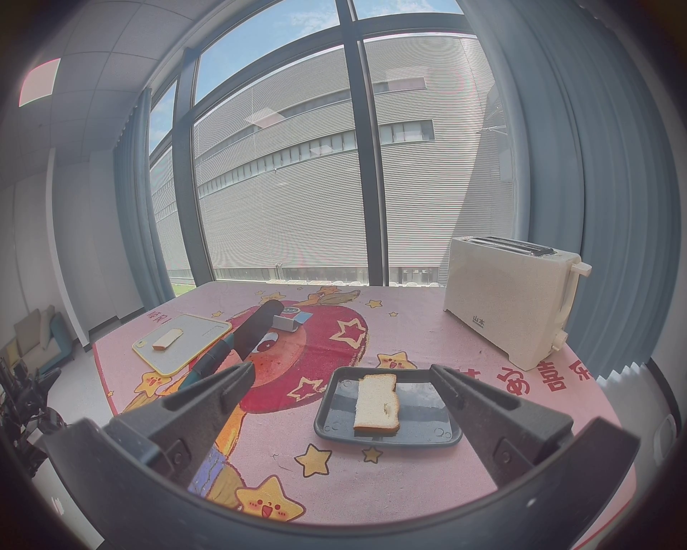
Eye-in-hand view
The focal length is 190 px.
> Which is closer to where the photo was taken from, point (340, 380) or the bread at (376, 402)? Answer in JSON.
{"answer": "bread at (376, 402)"}
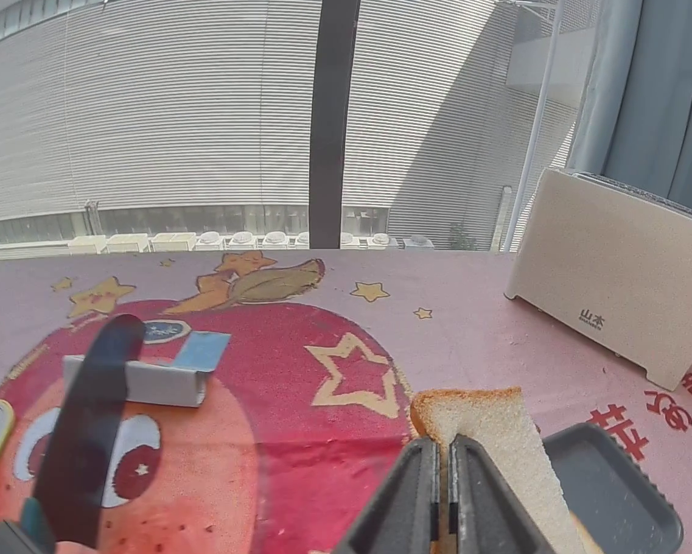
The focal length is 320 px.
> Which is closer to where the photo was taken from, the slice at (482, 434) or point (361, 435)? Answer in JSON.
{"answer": "slice at (482, 434)"}
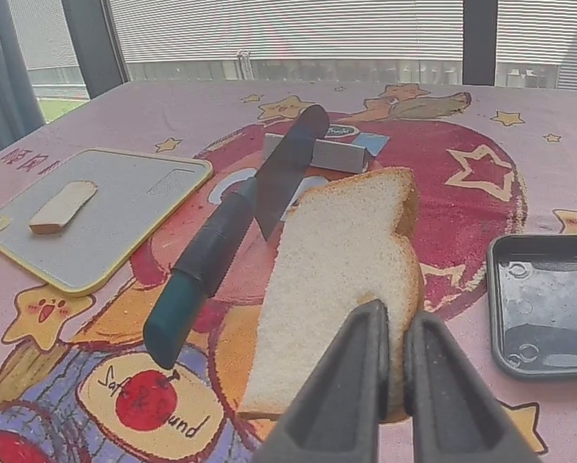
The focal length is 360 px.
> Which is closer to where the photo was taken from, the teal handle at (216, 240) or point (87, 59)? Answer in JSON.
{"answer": "teal handle at (216, 240)"}
